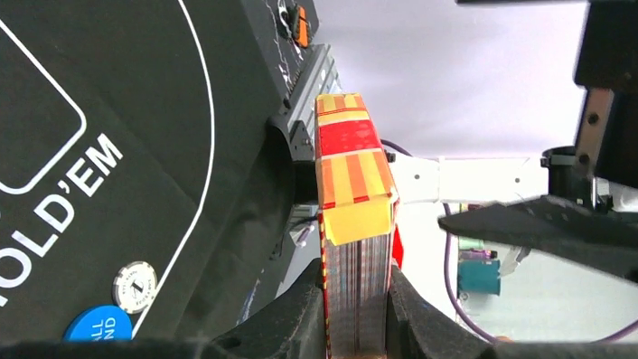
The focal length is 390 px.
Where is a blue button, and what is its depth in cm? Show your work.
Pixel: (102, 325)
Edge pixels: (72, 322), (131, 322)
Apparent span = 131 - 72 = 59 px
Real span ≈ 4.1 cm
Distance = focal length × real span / apparent span = 390 × 4.1 / 59 = 27.1 cm
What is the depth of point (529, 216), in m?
0.175
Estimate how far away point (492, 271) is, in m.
2.706
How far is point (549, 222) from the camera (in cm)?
17.2
